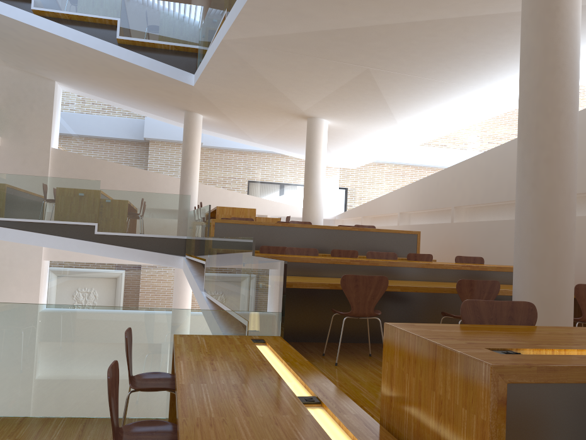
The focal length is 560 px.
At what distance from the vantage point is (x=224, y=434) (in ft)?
6.39

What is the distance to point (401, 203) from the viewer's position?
11218mm

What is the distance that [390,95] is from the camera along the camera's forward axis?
883 cm

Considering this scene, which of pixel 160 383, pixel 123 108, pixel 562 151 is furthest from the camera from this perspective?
pixel 123 108

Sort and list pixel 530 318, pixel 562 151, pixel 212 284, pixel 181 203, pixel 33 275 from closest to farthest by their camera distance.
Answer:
pixel 530 318
pixel 562 151
pixel 212 284
pixel 181 203
pixel 33 275

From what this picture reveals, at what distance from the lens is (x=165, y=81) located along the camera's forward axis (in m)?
10.7

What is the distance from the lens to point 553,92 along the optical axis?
4151mm

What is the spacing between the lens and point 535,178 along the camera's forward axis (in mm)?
4177

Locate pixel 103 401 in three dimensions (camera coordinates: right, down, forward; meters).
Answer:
(-1.32, 1.26, 3.89)

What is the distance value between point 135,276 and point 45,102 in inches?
194

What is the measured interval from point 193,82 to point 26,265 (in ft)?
22.3

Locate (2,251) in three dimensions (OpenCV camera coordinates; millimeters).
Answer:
(-7080, 761, 13601)

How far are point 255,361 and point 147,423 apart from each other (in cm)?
72

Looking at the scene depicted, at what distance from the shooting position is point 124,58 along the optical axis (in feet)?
33.4

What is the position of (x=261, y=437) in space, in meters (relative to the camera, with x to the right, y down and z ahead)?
(-0.11, 0.75, 1.94)

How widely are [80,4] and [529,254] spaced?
911 centimetres

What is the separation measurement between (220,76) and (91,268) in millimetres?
7400

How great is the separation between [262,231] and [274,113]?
164 inches

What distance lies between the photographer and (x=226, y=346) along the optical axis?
356 cm

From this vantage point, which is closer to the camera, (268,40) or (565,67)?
(565,67)

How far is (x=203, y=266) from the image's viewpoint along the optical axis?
9.61 meters
